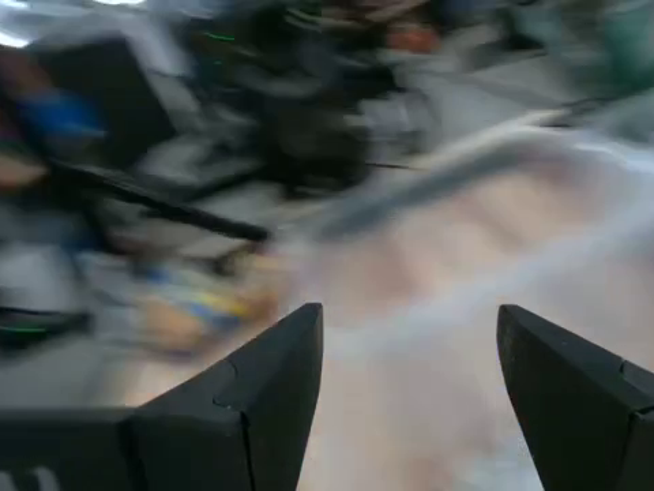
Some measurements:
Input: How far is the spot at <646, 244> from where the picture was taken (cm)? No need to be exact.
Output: 23
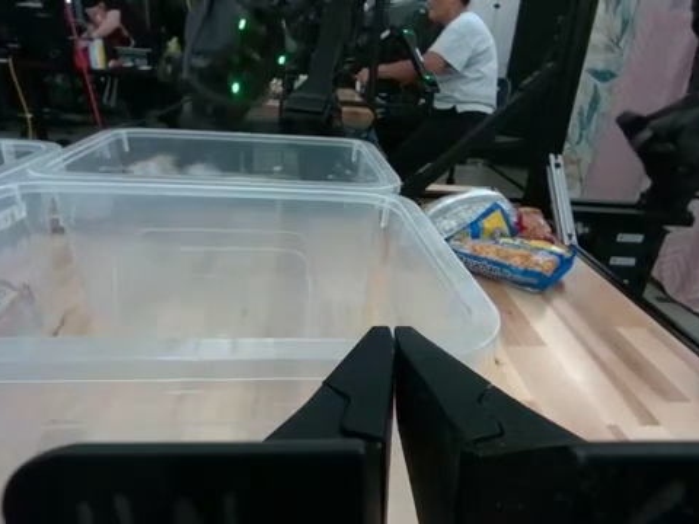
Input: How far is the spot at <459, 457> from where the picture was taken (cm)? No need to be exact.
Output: 6
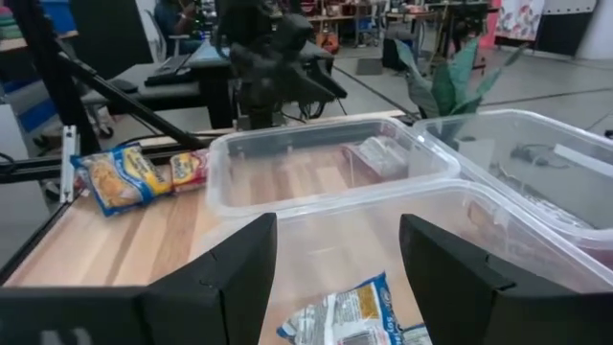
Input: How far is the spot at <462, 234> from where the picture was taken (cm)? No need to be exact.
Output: 32
